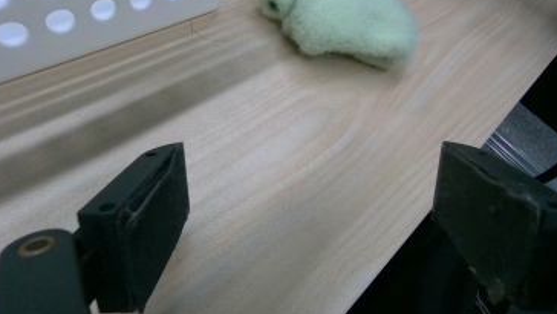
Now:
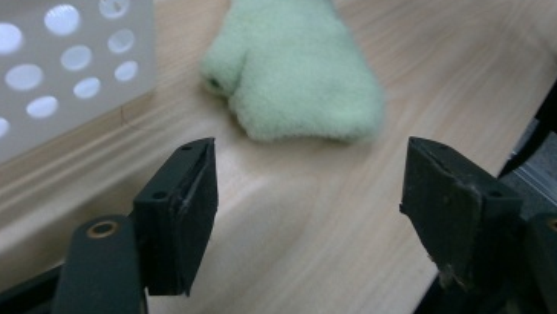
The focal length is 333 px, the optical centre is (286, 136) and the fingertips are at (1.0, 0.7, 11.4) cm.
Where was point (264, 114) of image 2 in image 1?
[318, 28]
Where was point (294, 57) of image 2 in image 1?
out of view
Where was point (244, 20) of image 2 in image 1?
out of view
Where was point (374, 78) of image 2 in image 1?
[408, 14]
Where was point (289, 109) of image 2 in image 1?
[340, 25]
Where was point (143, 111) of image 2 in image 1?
[209, 25]
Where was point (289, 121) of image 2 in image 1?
[340, 35]
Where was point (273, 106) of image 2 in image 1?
[326, 22]
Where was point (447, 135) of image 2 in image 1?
[466, 76]
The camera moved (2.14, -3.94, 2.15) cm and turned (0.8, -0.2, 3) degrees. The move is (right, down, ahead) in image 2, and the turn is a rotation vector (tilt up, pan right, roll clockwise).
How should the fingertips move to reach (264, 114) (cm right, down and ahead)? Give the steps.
Same point in image 1: (318, 28)
Lens distortion: small
With the camera's turn undone = (318, 28) rotated by (-0.8, 0.2, -3) degrees = (313, 32)
Shift in y = 32 - 114 = -82 px
Pixels from centre = 32 - 136 = -104 px
Depth = (focal length · move down - pixels from centre · move ahead) / shift = (333 · (-3.94) - (-104) · 2.15) / (-82) = (-1312.02 - (-223.6)) / (-82) = -1088.42 / (-82) = 13.3 cm
Right of the camera = (x - centre x) · depth / focal length = (264 - 286) · 13.3 / 333 = -0.9 cm
Down from the camera = (y - centre y) · depth / focal length = (114 - 136) · 13.3 / 333 = -0.9 cm
From the fingertips = (right, down, depth) - fingertips = (-0.9, -0.9, 13.3) - (1.0, 0.7, 11.4) = (-1.9, -1.6, 1.9) cm
Between the fingers? no
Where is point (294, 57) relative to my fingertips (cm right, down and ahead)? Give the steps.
Same point in image 1: out of view, so can't triangulate
Depth by eye ≈ 14.7 cm
Right of the camera = (x - centre x) · depth / focal length = (294 - 286) · 14.7 / 333 = 0.4 cm
Down from the camera = (y - centre y) · depth / focal length = (57 - 136) · 14.7 / 333 = -3.5 cm
From the fingertips = (right, down, depth) - fingertips = (0.4, -3.5, 14.7) - (1.0, 0.7, 11.4) = (-0.6, -4.2, 3.3) cm
Between the fingers? no
